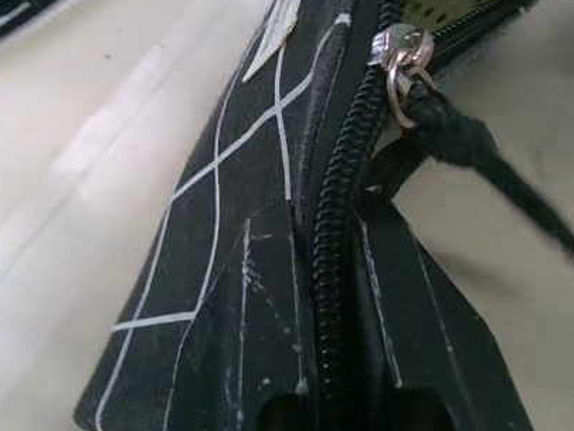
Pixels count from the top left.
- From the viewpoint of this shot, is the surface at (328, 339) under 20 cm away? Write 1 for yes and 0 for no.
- 1
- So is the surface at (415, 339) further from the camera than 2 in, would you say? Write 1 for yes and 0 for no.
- 1
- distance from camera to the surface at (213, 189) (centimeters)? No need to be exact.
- The surface at (213, 189) lies at roughly 14 cm from the camera.
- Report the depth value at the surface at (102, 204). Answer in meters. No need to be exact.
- From the lens, the surface at (102, 204) is about 0.20 m away.
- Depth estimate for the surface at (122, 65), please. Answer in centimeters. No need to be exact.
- The distance between the lens and the surface at (122, 65) is 25 cm.
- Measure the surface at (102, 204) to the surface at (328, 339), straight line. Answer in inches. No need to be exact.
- The vector from the surface at (102, 204) to the surface at (328, 339) has a length of 6 in.
